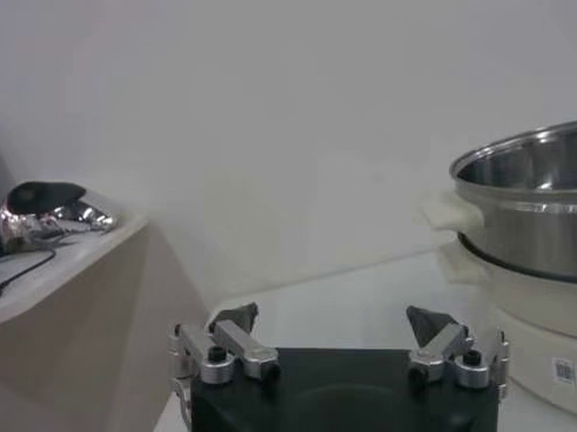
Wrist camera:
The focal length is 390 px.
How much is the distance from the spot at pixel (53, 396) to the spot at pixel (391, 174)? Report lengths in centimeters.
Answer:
Estimated: 87.2 cm.
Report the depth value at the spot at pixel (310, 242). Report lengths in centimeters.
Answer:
Maybe 73.5 cm.
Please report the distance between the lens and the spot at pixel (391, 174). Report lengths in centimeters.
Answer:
Looks like 68.7 cm.
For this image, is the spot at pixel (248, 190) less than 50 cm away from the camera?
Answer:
no
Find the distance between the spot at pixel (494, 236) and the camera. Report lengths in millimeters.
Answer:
It's 319 mm away.
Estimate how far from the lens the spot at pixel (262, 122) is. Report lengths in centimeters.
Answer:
Roughly 68.2 cm from the viewpoint.
